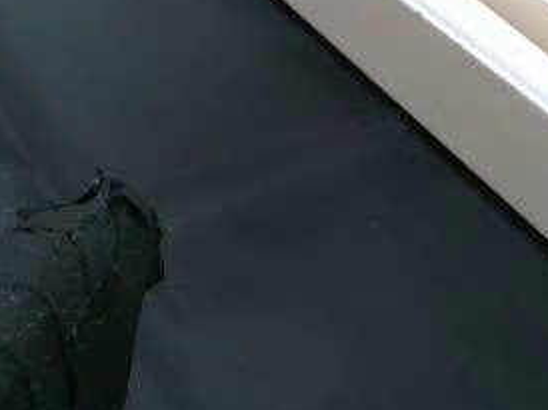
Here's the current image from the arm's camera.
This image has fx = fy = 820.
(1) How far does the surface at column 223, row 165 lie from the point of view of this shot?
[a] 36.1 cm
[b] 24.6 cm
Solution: b
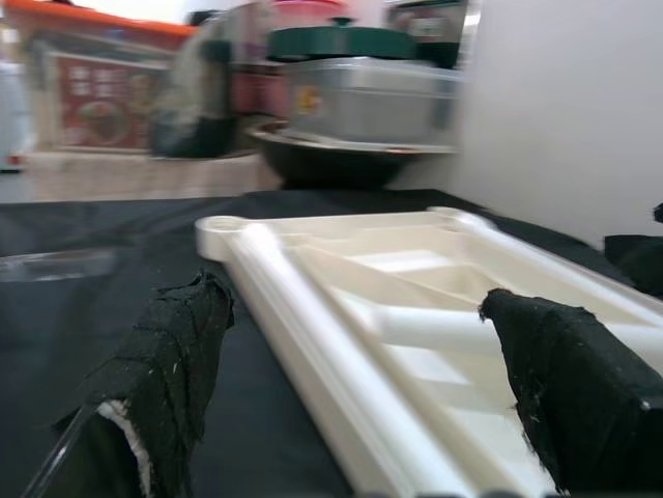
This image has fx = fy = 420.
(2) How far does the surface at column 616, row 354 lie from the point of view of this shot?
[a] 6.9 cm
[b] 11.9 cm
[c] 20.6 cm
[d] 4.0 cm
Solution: a
